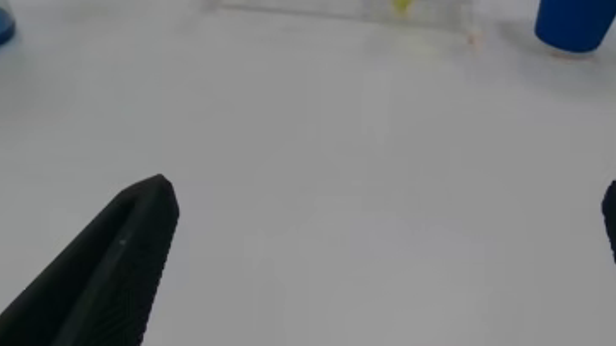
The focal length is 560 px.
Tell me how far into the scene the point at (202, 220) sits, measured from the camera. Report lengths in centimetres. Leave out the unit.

31.2

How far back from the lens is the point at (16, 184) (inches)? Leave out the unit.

13.0

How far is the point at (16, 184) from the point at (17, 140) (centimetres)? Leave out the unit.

4.3

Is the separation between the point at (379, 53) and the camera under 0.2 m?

no

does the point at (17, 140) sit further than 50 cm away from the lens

no

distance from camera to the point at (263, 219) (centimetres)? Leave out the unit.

31.4

